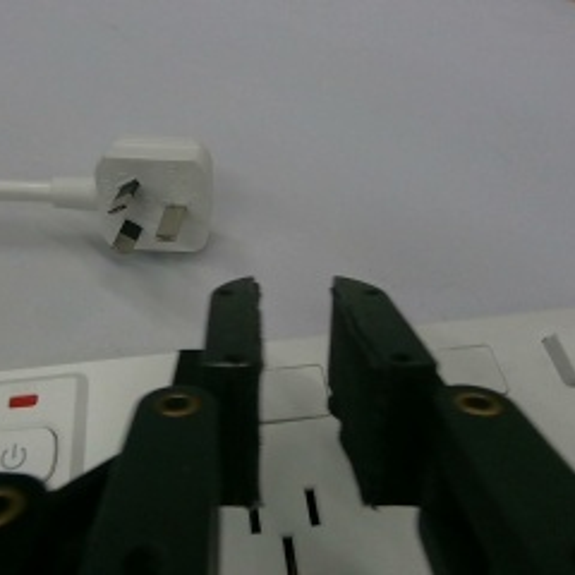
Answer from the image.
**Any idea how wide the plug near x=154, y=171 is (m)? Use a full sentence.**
Side to side, the width of the plug near x=154, y=171 is about 0.035 m.

